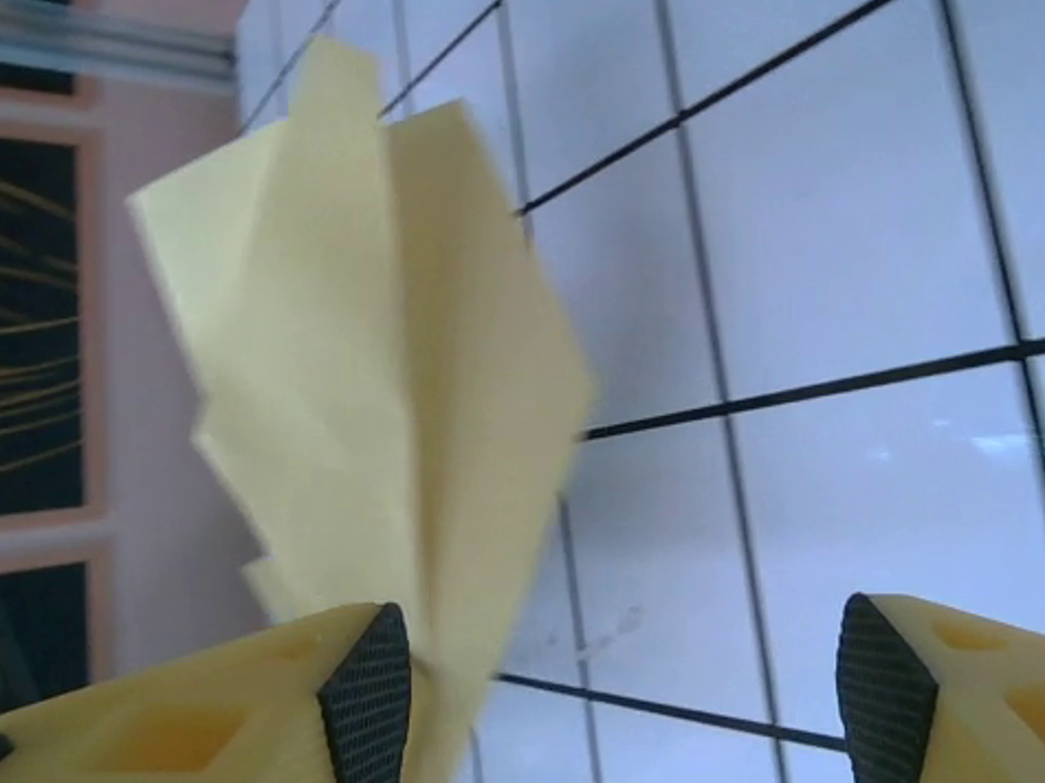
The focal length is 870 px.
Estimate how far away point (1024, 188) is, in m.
0.20
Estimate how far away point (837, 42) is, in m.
0.25
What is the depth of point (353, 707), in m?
0.07
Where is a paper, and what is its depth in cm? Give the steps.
Location: (377, 337)
Endpoints: (239, 504), (576, 343)
Size in the image = √((576 − 239)² + (504 − 343)²) = 373 px
True size ≈ 9.5 cm
Distance from the camera = focal length × true size / size in the image = 870 × 9.5 / 373 = 22.2 cm
